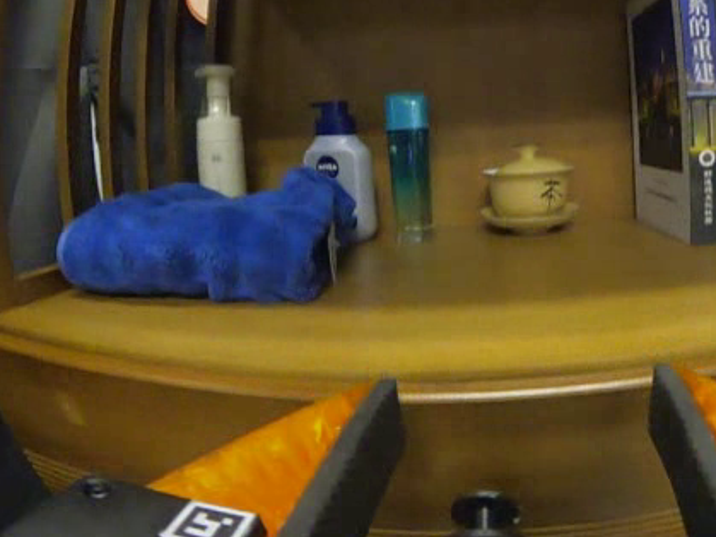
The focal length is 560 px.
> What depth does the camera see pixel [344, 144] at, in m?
Approx. 0.481 m
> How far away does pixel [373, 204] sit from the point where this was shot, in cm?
Approx. 51.1 cm
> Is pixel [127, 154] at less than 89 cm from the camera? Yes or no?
Yes
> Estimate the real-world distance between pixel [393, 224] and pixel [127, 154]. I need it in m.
Approx. 0.261 m
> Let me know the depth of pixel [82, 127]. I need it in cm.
Approx. 36.3 cm
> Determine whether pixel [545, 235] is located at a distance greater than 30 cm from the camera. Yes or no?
Yes
